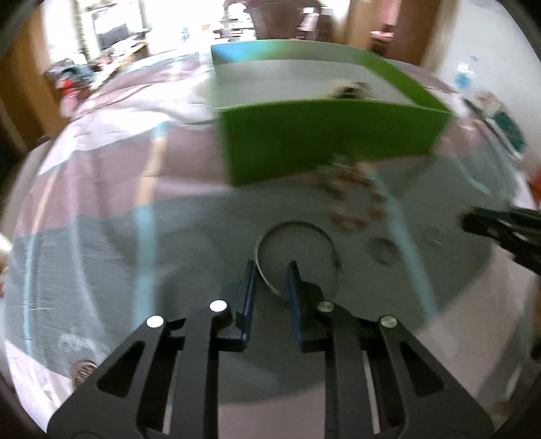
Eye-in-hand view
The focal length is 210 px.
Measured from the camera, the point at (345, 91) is 6.6 inches away.
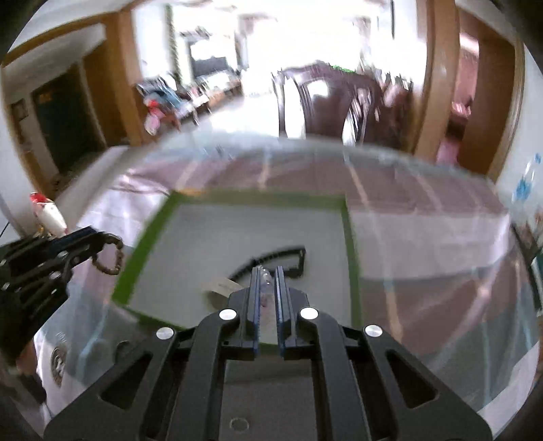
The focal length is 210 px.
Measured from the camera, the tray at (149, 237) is 10.5 inches away.
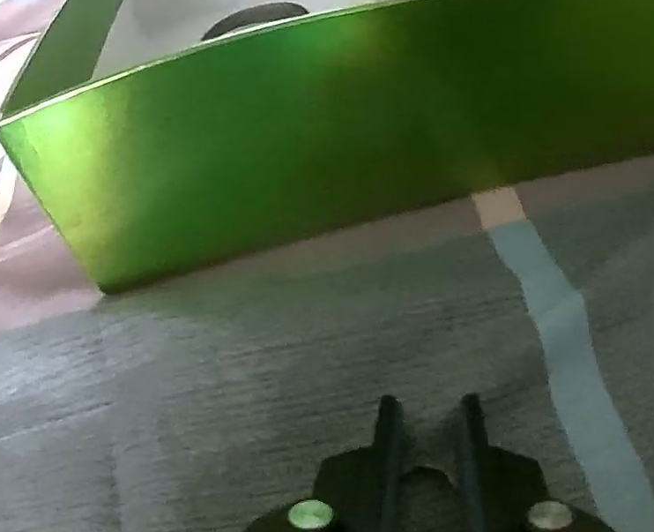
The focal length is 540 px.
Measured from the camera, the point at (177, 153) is 5.4 inches away.
